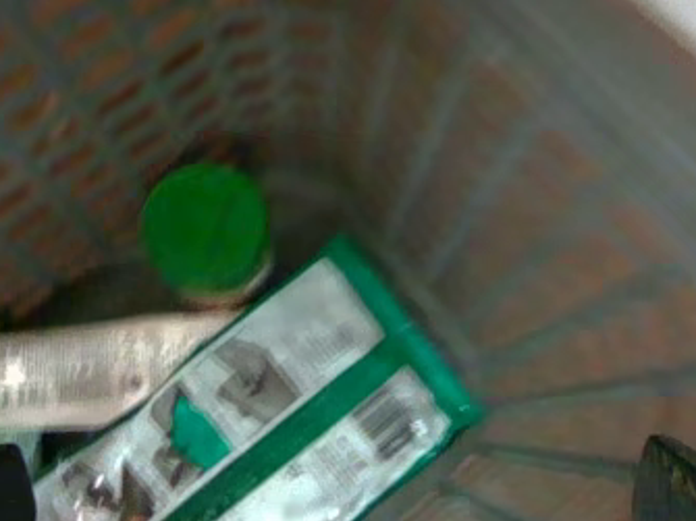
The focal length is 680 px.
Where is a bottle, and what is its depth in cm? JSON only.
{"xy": [208, 229], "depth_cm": 36.4}
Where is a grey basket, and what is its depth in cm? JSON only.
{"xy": [609, 281], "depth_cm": 25.1}
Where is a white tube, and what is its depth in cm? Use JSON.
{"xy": [67, 374], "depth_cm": 36.5}
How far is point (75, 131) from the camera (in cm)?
30.6
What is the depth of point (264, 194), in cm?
45.0
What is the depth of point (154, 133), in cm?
34.5
